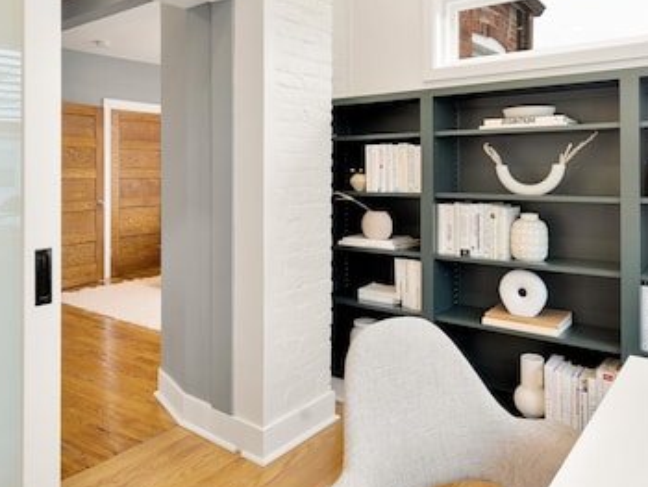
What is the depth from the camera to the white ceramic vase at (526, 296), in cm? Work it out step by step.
Opposite edges: (498, 293), (548, 293)
Actual size across the view: about 23.4 cm
Apparent size = 548 - 498 = 50 px
Focal length: about 540 px
Distance = focal length * actual size / apparent size = 540 * 23.4 / 50 = 252.7 cm
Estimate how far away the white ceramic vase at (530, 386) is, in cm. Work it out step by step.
Opposite edges: (529, 353), (528, 418)
Actual size across the view: about 29.5 cm
Apparent size = sqrt((529 - 528)^2 + (418 - 353)^2) = 65 px
Distance = focal length * actual size / apparent size = 540 * 29.5 / 65 = 245.1 cm
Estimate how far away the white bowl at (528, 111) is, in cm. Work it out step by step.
Opposite edges: (501, 112), (555, 109)
Actual size across the view: about 25.3 cm
Apparent size = sqrt((555 - 501)^2 + (112 - 109)^2) = 54 px
Distance = focal length * actual size / apparent size = 540 * 25.3 / 54 = 253.0 cm
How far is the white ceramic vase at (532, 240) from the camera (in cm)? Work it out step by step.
Opposite edges: (529, 212), (529, 262)
Actual size across the view: about 23.2 cm
Apparent size = 262 - 212 = 50 px
Distance = focal length * actual size / apparent size = 540 * 23.2 / 50 = 250.6 cm
